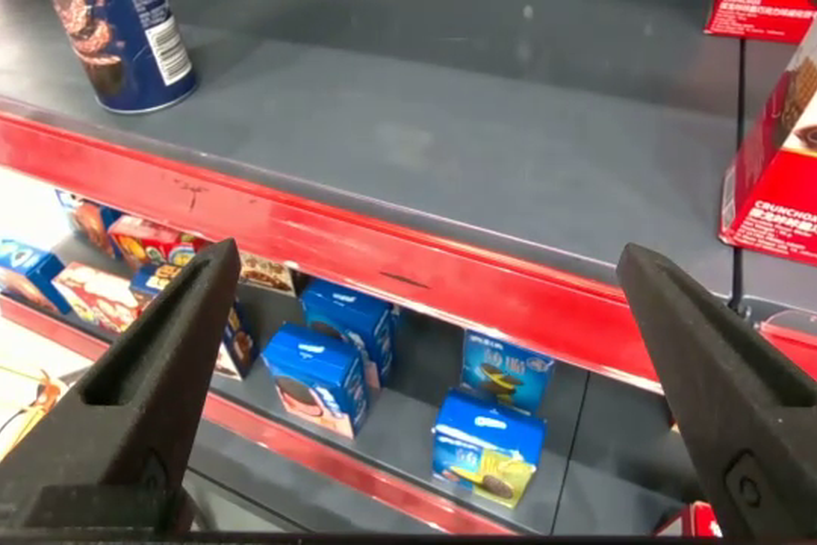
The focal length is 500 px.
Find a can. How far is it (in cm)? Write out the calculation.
Pixel: (127, 55)
Opposite edges: (83, 65), (178, 24)
Apparent span = √((178 − 83)² + (65 − 24)²) = 103 px
Real span ≈ 6.1 cm
Distance = focal length × real span / apparent span = 500 × 6.1 / 103 = 29.6 cm
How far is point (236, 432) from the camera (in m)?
0.696
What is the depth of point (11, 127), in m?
0.339
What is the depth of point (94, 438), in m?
0.069
